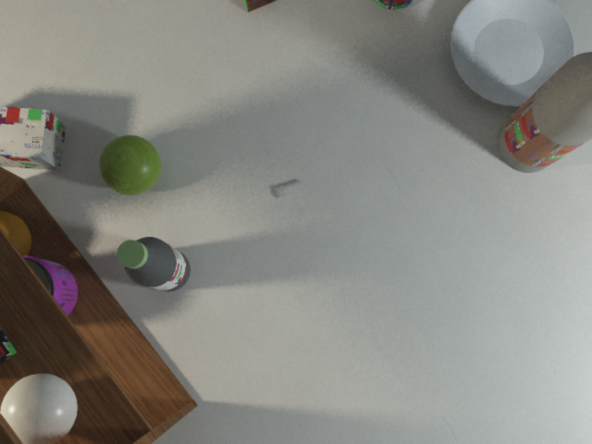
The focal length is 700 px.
Camera-to-plate at (511, 47) range? It's about 103.0 centimetres away.
Tell me which of the bottle at (154, 264) and the point at (458, 424) sits nearer to the lens. The bottle at (154, 264) is closer to the camera.
Compute the norm of the vector from the point at (393, 406) to the bottle at (154, 264). ~38.9 centimetres
Distance of the ball at (40, 409) from the lens? 62.2 centimetres from the camera.
Along the viewing direction, how far away is the point at (175, 431)? Looks like 95.5 centimetres.
What distance is the point at (53, 42) from the camera at? The point at (53, 42) sits about 103.6 centimetres away.
